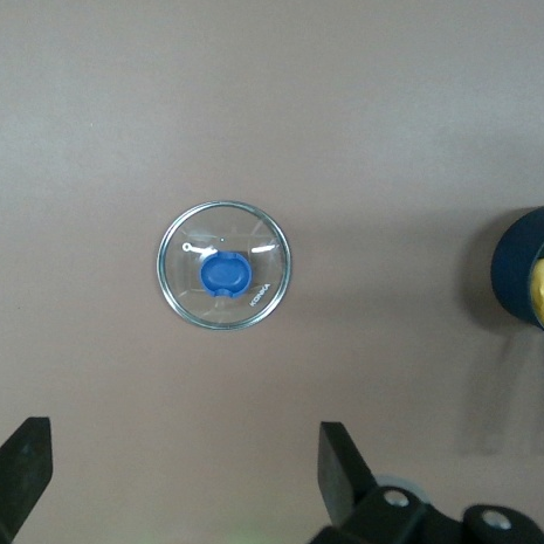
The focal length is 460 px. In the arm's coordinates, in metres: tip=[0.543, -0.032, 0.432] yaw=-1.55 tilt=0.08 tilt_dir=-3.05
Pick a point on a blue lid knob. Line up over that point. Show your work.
Blue lid knob: at (225, 270)
Spot straight below the gripper: (203, 276)
Offset right in the image ~ 0.025 m
Offset up in the image ~ 0.006 m
Image right, in the arm's axes = (cos(yaw), sin(yaw)) = (cos(-1.55), sin(-1.55)) = (0.021, -1.000)
Image up, in the arm's axes = (-sin(yaw), cos(yaw)) = (1.000, 0.021)
Move = offset right * image right + offset up * image up = 0.025 * (0.021, -1.000) + 0.006 * (1.000, 0.021) = (0.007, -0.025) m
New position = tip + move = (0.543, -0.032) + (0.007, -0.025) = (0.550, -0.057) m
Distance to move = sqrt(0.007**2 + (-0.025)**2) = 0.026 m
Already lined up (within 0.02 m)? 0.026 >= 0.02, so no
